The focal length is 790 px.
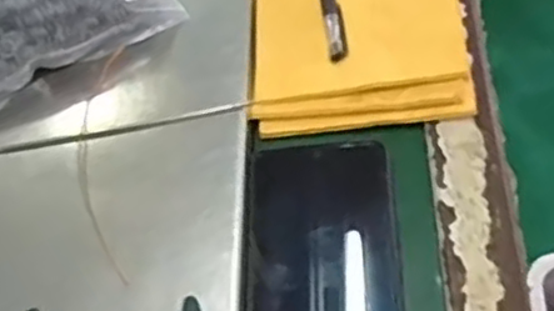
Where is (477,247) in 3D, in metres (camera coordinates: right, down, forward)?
(0.102, 0.048, 0.411)

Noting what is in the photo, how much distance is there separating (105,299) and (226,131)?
0.12m

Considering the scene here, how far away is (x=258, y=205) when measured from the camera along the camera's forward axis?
435 millimetres

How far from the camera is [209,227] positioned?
16.70 inches

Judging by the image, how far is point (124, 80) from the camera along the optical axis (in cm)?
49.8

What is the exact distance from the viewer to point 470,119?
0.46 m

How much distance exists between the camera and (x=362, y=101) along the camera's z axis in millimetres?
468

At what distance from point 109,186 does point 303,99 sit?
12.6cm

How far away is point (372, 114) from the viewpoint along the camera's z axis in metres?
0.47

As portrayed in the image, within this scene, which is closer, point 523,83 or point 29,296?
point 29,296

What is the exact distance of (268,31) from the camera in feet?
1.68

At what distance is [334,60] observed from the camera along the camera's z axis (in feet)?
1.59

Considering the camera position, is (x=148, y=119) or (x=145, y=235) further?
(x=148, y=119)

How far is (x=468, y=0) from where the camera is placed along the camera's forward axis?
1.673ft

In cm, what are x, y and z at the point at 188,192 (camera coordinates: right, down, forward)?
(-5.0, 2.1, 43.8)

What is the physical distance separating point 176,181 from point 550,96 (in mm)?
1080

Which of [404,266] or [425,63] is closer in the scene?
[404,266]

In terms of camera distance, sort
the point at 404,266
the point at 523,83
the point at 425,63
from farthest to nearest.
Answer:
the point at 523,83
the point at 425,63
the point at 404,266

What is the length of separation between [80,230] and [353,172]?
0.505 feet

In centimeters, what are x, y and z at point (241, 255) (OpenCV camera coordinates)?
(-1.9, 5.2, 41.4)

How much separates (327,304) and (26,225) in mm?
174

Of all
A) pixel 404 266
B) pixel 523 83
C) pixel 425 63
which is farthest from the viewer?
pixel 523 83

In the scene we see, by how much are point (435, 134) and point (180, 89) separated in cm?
15.6
